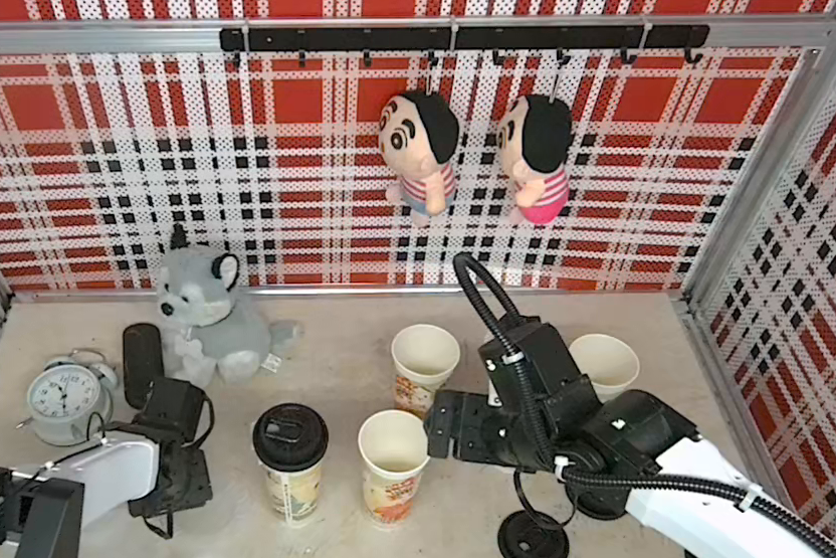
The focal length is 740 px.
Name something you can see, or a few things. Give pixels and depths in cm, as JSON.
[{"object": "black glasses case", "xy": [141, 342], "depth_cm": 115.0}, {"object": "black hook rail", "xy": [627, 38], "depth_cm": 90.4}]
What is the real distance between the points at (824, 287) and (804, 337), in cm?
7.7
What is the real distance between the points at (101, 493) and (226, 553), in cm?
36.3
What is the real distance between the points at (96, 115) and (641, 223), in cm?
85.4
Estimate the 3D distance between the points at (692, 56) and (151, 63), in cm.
68.3
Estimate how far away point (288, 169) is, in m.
1.11
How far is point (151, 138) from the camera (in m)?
1.05
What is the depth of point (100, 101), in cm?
100.5
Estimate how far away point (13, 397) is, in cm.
109.5
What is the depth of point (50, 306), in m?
1.26
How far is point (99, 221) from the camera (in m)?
1.18
